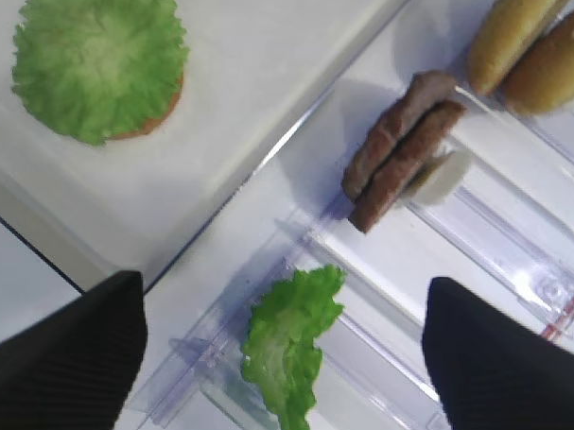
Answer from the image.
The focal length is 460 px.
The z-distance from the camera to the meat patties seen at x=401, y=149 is 22.6 cm.
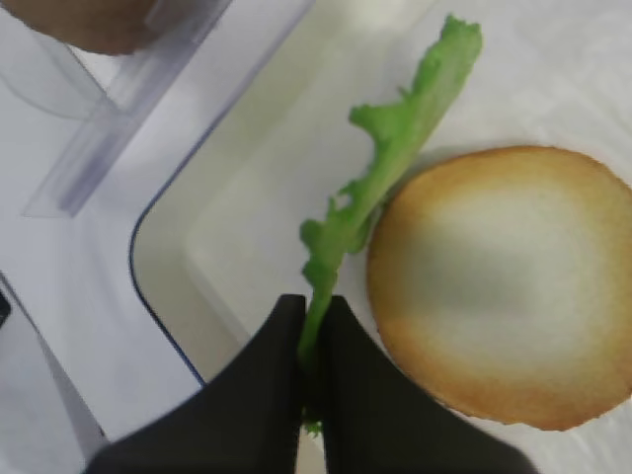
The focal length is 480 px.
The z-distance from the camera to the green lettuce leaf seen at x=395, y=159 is 14.0 cm.
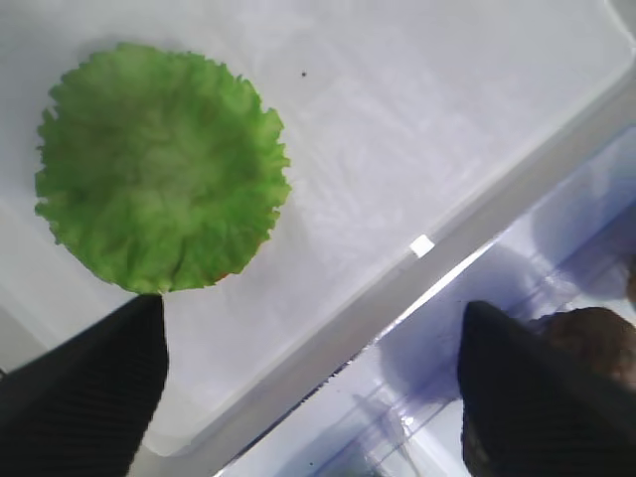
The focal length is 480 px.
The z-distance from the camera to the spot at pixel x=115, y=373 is 9.4 cm.
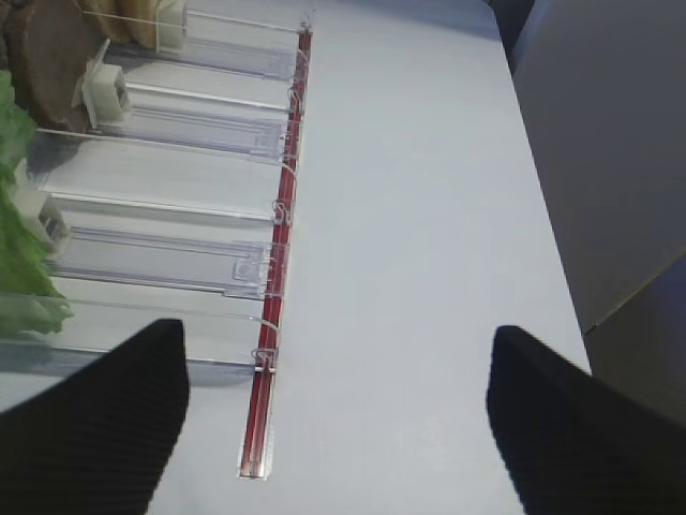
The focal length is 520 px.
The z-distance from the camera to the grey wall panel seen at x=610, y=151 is 67.0 cm.
